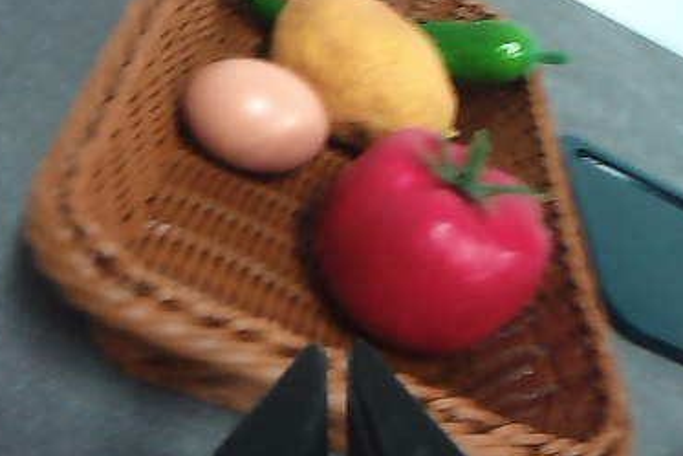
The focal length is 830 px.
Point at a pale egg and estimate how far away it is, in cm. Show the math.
Position in the image: (257, 112)
Endpoints: (182, 116), (326, 116)
Size in the image = 326 - 182 = 144 px
Real size ≈ 5.8 cm
Depth = focal length * real size / size in the image = 830 * 5.8 / 144 = 33.4 cm
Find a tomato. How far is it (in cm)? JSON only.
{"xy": [434, 244], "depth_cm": 26.6}
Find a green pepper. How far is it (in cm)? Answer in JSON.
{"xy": [480, 48], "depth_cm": 41.3}
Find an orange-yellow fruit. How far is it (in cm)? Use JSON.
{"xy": [363, 59], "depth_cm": 35.2}
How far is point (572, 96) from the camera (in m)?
0.610
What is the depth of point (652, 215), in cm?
53.1
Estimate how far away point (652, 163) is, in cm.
59.6
